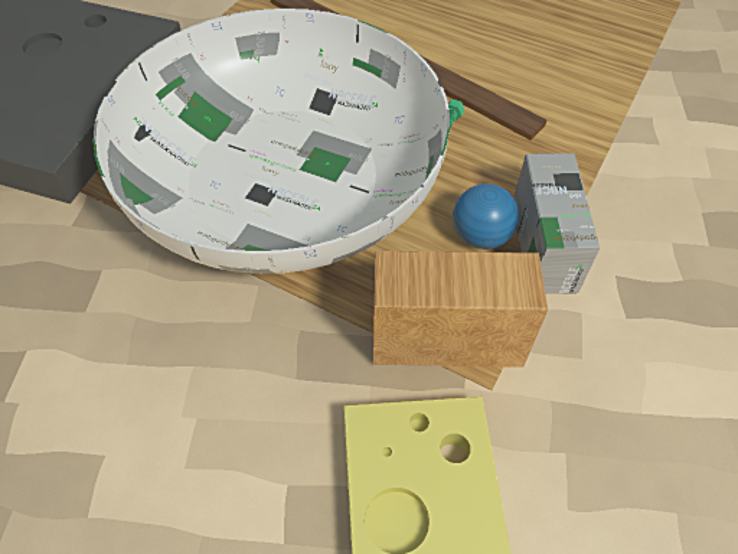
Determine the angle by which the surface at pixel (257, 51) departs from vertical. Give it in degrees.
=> about 33 deg
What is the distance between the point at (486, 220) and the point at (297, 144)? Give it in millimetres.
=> about 148 mm
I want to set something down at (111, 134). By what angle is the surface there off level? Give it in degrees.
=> about 75 deg
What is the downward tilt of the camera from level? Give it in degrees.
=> about 55 deg
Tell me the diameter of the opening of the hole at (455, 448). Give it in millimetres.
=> about 15 mm
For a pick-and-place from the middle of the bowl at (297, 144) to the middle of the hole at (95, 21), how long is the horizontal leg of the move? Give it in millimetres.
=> about 202 mm
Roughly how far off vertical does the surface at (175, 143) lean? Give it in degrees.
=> about 60 deg
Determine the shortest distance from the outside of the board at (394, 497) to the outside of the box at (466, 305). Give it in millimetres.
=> about 24 mm
